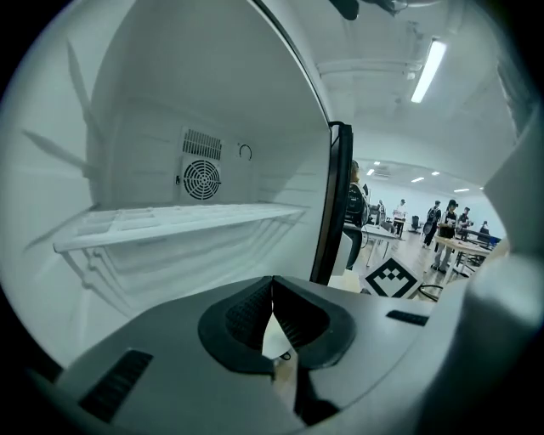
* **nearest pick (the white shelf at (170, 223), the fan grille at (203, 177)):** The white shelf
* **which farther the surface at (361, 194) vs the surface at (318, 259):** The surface at (361, 194)
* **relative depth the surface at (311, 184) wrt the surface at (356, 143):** -203.7cm
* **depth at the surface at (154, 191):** 16.7cm
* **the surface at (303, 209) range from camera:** 30.7cm
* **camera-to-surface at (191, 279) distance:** 25.2cm
